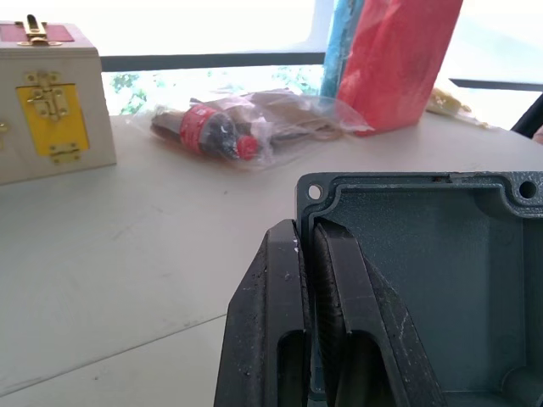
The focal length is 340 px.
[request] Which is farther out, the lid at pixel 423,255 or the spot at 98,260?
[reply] the spot at 98,260
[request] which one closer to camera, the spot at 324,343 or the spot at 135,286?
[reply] the spot at 324,343
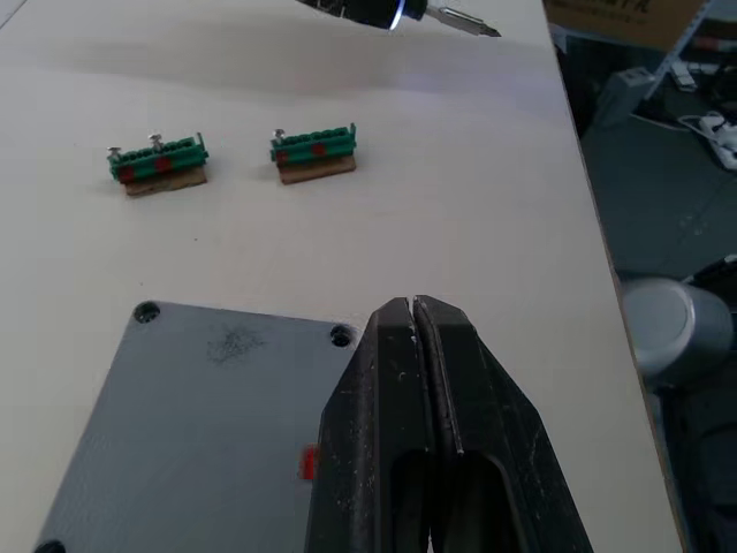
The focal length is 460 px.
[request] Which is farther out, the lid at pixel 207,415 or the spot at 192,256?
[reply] the spot at 192,256
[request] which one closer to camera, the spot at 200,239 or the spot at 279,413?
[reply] the spot at 279,413
